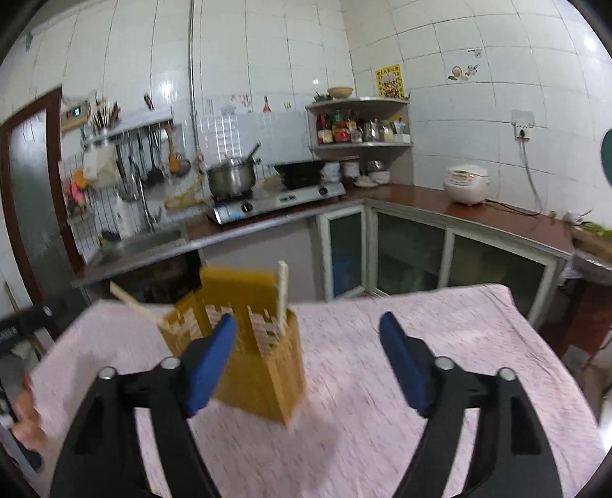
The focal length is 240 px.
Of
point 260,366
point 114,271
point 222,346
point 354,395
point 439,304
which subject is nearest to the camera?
point 222,346

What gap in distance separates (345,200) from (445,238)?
57.0 centimetres

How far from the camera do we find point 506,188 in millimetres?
993

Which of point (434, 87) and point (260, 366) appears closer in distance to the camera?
point (260, 366)

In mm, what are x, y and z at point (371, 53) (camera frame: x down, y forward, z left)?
(-1568, 1405, -525)

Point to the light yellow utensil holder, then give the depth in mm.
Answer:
(258, 345), 283 mm

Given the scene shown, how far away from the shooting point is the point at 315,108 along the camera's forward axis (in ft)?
5.04

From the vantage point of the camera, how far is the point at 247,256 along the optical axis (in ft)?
3.56

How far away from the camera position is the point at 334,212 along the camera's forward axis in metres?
1.21

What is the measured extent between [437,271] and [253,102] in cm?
148.5

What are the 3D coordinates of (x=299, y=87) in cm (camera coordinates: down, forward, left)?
(-117.5, 147.1, 4.9)

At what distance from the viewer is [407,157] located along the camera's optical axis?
1545 mm

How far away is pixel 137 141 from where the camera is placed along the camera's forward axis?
3.306 ft

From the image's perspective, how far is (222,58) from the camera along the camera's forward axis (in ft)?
3.69

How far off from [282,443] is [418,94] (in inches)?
72.49

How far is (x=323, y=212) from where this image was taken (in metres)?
1.18

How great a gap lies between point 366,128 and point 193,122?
3.702 ft

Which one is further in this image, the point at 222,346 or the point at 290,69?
the point at 290,69
